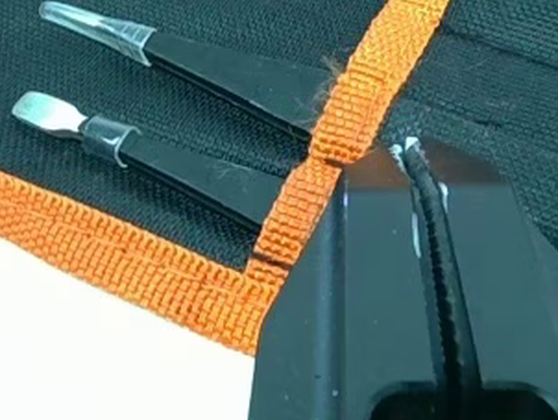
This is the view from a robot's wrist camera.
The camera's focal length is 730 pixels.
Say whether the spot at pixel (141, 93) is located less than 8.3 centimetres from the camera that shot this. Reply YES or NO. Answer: NO.
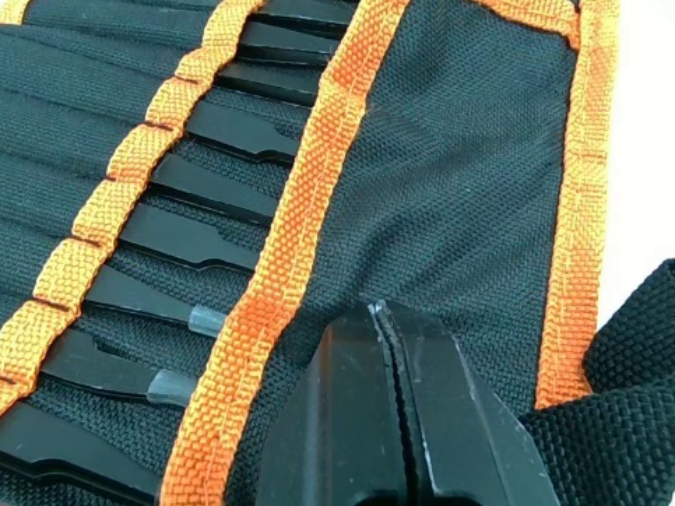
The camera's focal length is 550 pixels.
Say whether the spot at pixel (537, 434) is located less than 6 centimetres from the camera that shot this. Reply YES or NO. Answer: NO.
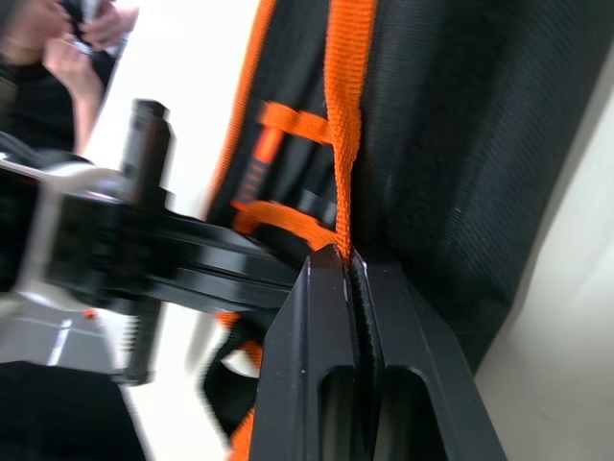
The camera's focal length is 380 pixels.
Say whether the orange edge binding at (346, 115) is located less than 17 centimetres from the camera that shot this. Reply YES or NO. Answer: YES.
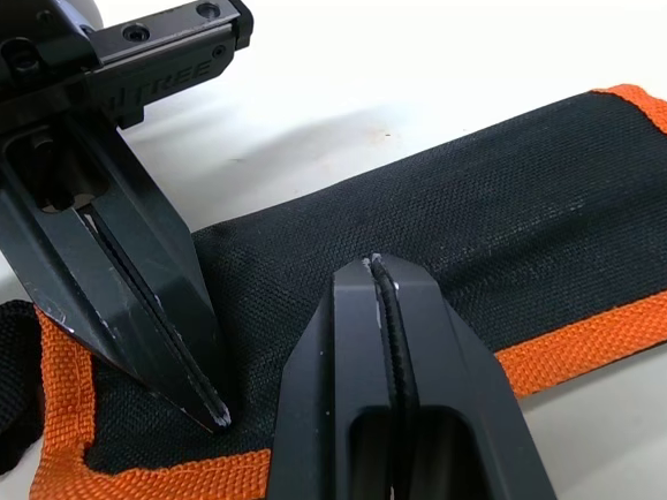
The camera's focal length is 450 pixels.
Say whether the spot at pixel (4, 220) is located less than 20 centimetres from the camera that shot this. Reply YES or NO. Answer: YES.
